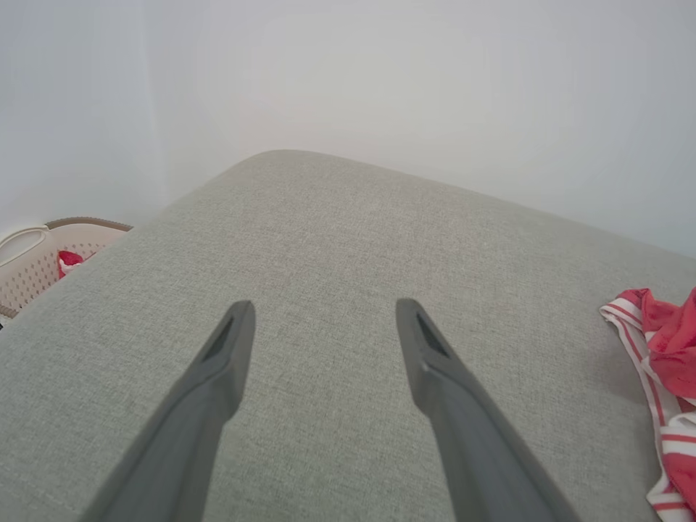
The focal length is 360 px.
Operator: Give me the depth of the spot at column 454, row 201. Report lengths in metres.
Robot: Maybe 0.44 metres.
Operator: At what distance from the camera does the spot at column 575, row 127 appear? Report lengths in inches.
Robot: It's about 21 inches away.
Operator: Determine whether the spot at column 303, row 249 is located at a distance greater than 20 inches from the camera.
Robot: no
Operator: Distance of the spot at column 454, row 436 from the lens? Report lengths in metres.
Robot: 0.07 metres.
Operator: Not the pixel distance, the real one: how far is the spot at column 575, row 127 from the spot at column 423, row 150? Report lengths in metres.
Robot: My estimate is 0.23 metres.
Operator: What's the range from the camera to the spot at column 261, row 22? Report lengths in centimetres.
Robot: I'd say 60 centimetres.
